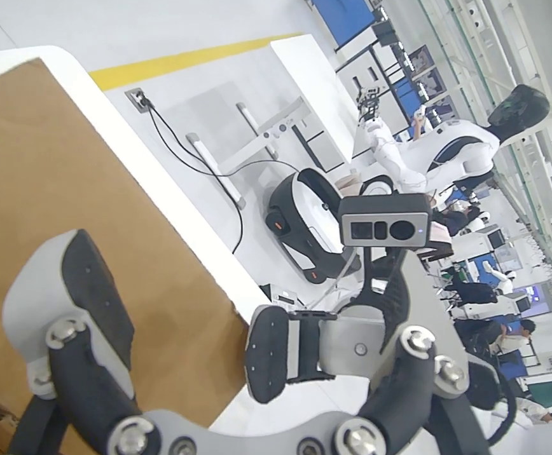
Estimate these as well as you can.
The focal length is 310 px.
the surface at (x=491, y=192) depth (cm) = 544.1
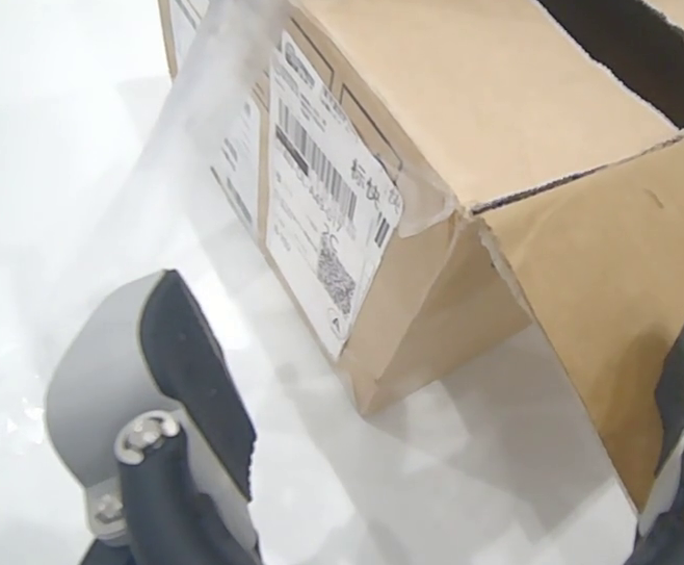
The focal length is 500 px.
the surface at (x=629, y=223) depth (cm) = 12.2
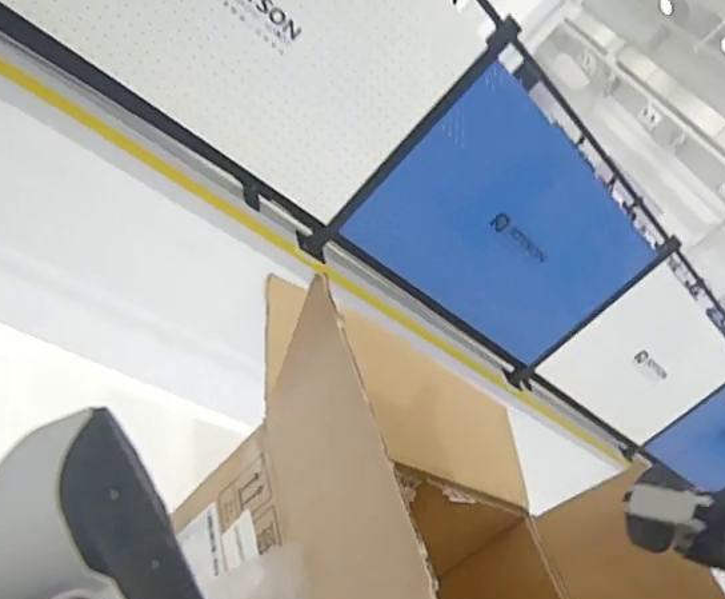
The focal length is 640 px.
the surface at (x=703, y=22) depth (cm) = 799.7
